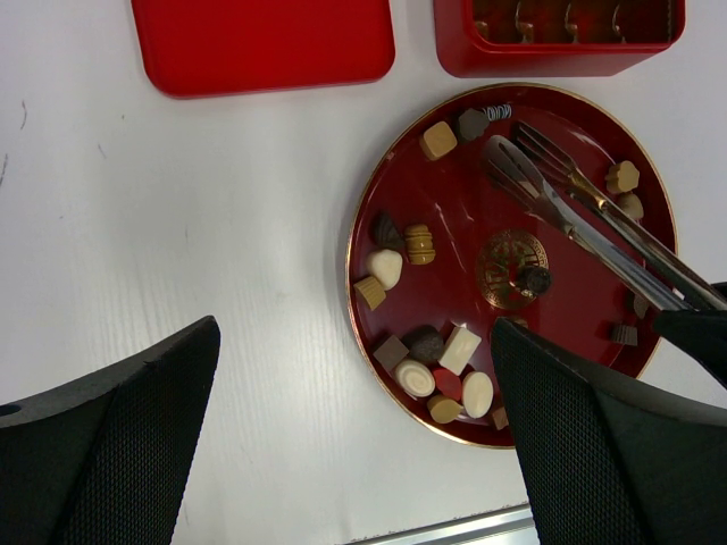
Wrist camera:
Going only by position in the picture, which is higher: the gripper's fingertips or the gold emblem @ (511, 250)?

The gold emblem @ (511, 250).

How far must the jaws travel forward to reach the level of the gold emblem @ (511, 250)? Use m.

0.180m.

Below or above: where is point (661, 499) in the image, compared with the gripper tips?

Below.

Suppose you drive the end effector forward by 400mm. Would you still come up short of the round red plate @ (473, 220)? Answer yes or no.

No.

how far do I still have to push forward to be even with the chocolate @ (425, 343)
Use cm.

10.5cm.

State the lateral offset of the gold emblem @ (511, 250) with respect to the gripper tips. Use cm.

13.2cm right.

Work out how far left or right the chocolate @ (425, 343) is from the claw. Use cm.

5.3cm right.

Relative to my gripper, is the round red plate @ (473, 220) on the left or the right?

Right.

